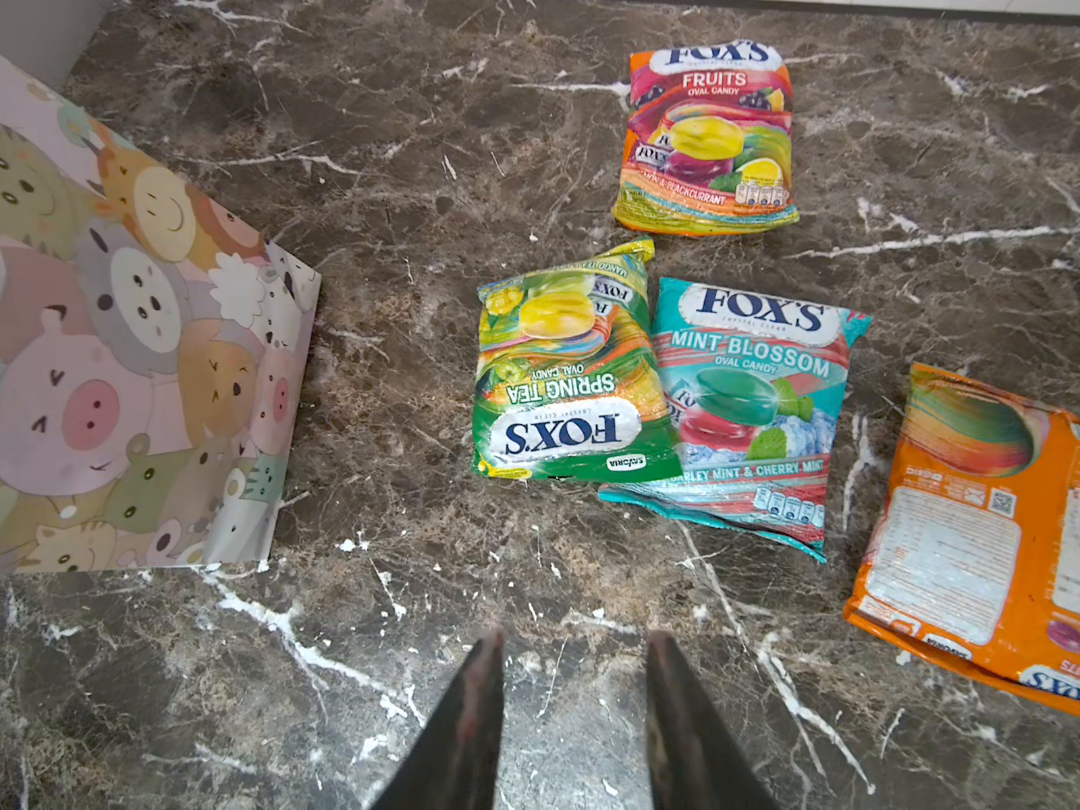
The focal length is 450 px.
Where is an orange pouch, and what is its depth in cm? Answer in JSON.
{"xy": [1000, 578], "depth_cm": 23.0}
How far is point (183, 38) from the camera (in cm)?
48.2
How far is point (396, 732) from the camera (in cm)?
27.9
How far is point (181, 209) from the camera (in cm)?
25.0
